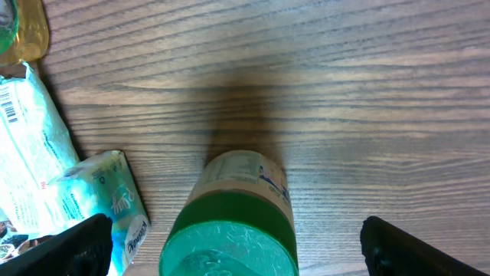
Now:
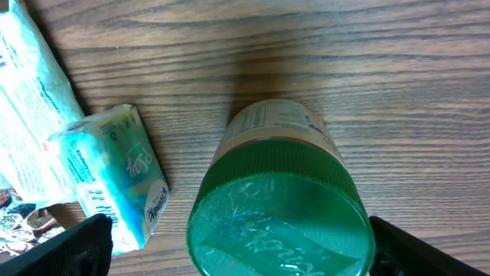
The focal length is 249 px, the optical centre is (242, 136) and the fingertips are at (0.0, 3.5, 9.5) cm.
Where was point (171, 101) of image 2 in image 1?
[153, 148]
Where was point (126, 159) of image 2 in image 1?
[112, 198]
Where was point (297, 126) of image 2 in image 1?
[248, 178]
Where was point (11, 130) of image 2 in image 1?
[15, 171]
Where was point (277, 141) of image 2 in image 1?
[227, 193]
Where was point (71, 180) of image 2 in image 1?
[63, 217]
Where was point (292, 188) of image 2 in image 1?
[236, 232]
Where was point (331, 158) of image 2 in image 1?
[272, 206]
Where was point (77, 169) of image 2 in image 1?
[70, 208]
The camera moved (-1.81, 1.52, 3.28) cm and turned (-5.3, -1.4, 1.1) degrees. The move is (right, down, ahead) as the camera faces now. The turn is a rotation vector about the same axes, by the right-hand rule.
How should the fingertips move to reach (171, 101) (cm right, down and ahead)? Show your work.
Same point in image 1: (153, 148)
Lens distortion: small
Without the rotation = (153, 148) rotated by (5.3, 1.4, -1.1) degrees = (160, 127)
Parallax in y = 127 - 101 = 26 px
Pixels from centre = 127 - 136 = -9 px
Depth = (focal length × move down - pixels from centre × move ahead) / parallax = (249 × 1.52 - (-9) × 3.28) / 26 = (378.48 - (-29.52)) / 26 = 408 / 26 = 15.7 cm
Right of the camera = (x - centre x) × depth / focal length = (171 - 242) × 15.7 / 249 = -4.5 cm
Down from the camera = (y - centre y) × depth / focal length = (101 - 136) × 15.7 / 249 = -2.2 cm
From the fingertips = (right, down, depth) - fingertips = (-4.5, -2.2, 15.7) - (0.0, 3.5, 9.5) = (-4.5, -5.7, 6.2) cm
Between the fingers? no
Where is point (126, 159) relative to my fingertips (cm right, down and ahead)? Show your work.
Same point in image 1: (112, 198)
Lens distortion: small
Without the rotation = (112, 198) rotated by (5.3, 1.4, -1.1) degrees = (123, 176)
Parallax in y = 176 - 159 = 17 px
Pixels from centre = 176 - 136 = 40 px
Depth = (focal length × move down - pixels from centre × move ahead) / parallax = (249 × 1.52 - 40 × 3.28) / 17 = (378.48 - 131.2) / 17 = 247.28 / 17 = 14.5 cm
Right of the camera = (x - centre x) × depth / focal length = (126 - 242) × 14.5 / 249 = -6.8 cm
Down from the camera = (y - centre y) × depth / focal length = (159 - 136) × 14.5 / 249 = 1.3 cm
From the fingertips = (right, down, depth) - fingertips = (-6.8, 1.3, 14.5) - (0.0, 3.5, 9.5) = (-6.8, -2.2, 5.0) cm
Between the fingers? no
